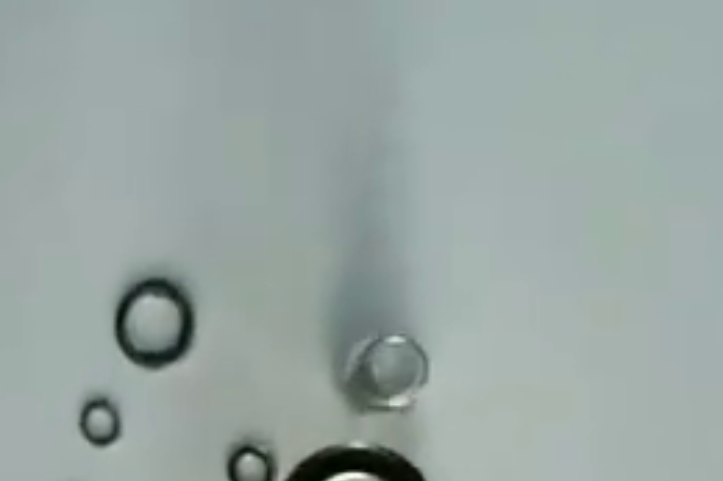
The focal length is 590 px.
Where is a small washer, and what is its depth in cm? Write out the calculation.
Position in the image: (154, 321)
Endpoints: (154, 279), (154, 368)
Size in pixels = 368 − 279 = 89 px
Physical size ≈ 3.5 cm
Distance = focal length × physical size / size in pixels = 590 × 3.5 / 89 = 23.2 cm
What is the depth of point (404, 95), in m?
0.247
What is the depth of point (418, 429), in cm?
21.6
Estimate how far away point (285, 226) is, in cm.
23.5
